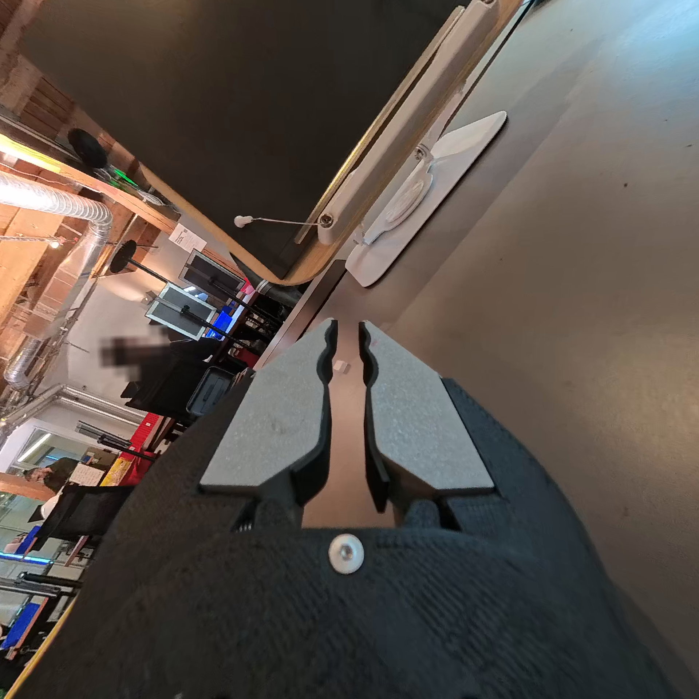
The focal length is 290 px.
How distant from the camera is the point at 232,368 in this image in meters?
2.199

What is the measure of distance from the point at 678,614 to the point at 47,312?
627.3cm

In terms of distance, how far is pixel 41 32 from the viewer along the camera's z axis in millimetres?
336

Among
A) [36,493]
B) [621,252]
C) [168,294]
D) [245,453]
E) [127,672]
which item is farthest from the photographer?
[36,493]

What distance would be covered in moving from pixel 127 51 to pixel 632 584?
527 millimetres

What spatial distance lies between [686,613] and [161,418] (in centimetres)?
317.0

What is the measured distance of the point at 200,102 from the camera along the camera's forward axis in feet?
0.914

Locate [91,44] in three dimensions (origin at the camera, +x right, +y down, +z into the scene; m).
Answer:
(-0.276, -0.327, 0.314)

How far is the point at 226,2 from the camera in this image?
0.269 meters

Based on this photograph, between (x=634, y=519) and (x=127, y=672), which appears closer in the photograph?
(x=127, y=672)

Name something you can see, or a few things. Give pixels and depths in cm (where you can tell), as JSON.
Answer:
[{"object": "white mount plate", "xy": [465, 151], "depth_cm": 32.4}, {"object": "small white scrap", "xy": [340, 366]}, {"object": "table", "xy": [567, 340], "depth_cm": 13.1}]

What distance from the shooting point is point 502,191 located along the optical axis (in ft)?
0.766

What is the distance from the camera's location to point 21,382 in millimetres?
4747

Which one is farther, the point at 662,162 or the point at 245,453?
the point at 662,162

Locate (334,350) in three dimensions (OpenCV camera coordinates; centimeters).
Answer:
(-0.6, 0.0, 12.6)

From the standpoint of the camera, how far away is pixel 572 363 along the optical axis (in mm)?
125

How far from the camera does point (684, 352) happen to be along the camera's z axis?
0.098 meters

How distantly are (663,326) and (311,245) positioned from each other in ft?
0.777
